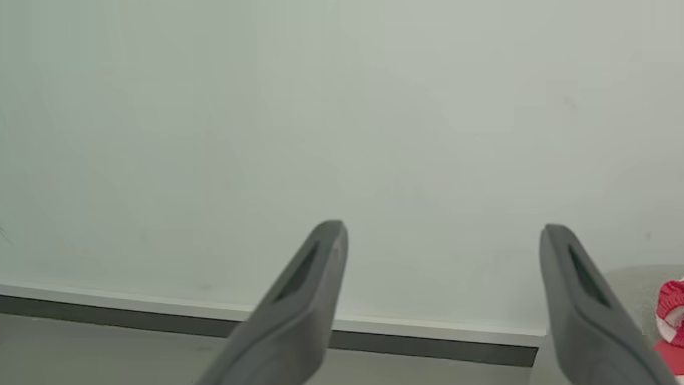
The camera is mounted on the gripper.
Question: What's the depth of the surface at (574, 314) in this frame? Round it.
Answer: 3 inches.

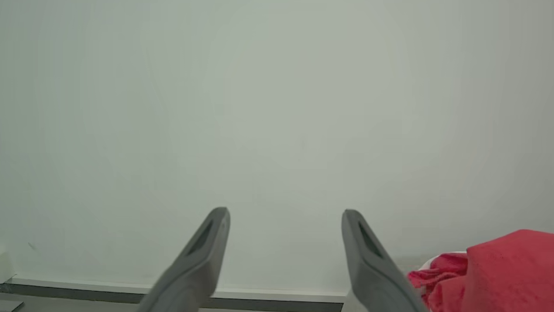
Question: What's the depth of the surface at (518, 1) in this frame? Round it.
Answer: 20 inches.

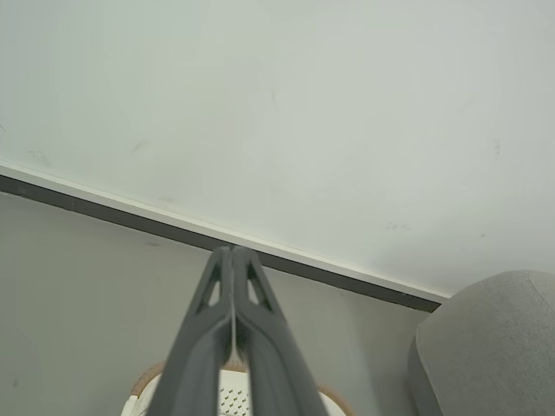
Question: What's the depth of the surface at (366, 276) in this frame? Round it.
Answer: 35 inches.

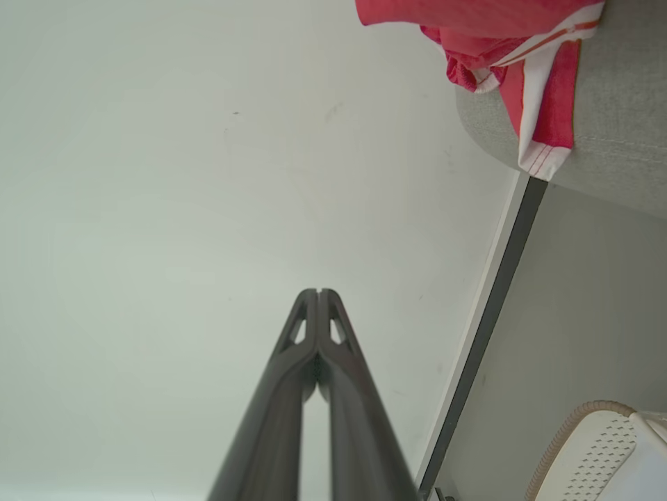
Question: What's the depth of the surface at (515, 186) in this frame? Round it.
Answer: 26 inches.

